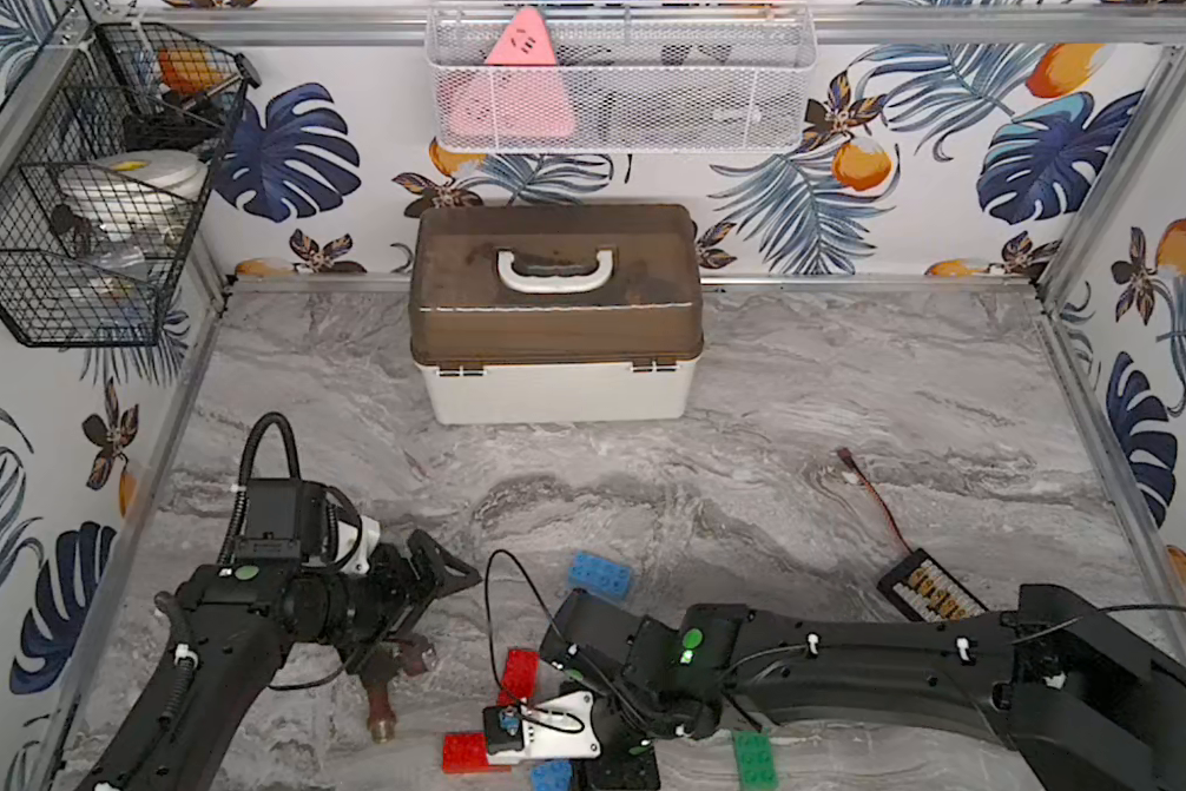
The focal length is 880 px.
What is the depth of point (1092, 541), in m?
0.990
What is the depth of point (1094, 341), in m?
1.200
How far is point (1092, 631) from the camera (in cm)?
48.8
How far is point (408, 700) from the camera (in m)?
0.879
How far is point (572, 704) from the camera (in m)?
0.730
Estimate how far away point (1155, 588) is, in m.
0.978
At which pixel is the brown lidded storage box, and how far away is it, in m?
(604, 323), 0.958 m
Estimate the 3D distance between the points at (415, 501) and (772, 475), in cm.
42.2
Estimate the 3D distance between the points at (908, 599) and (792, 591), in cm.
11.9
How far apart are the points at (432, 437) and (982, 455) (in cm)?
66.9
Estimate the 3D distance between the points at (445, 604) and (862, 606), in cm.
44.6
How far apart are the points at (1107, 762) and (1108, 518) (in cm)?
67.0
